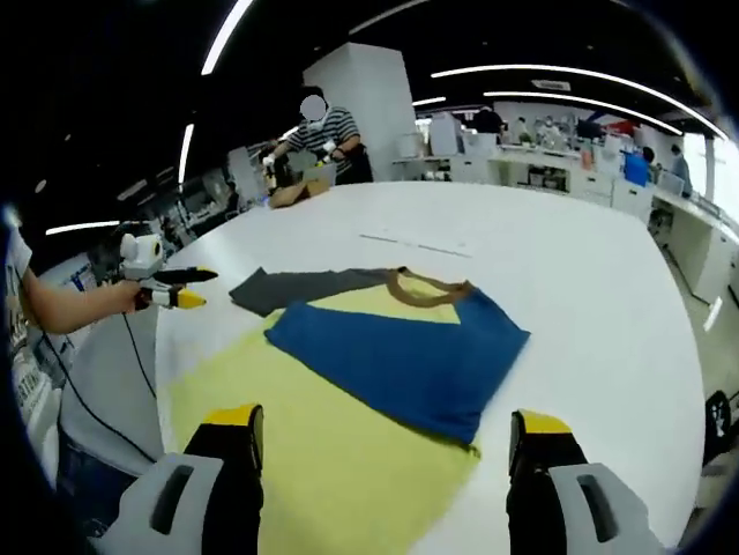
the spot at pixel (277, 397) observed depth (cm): 24.0
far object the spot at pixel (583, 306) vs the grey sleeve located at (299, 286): grey sleeve located at (299, 286)
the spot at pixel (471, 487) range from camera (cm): 13.4
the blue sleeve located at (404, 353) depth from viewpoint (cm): 25.6
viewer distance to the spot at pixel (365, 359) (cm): 26.0
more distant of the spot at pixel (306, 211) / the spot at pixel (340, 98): spot at pixel (340, 98)
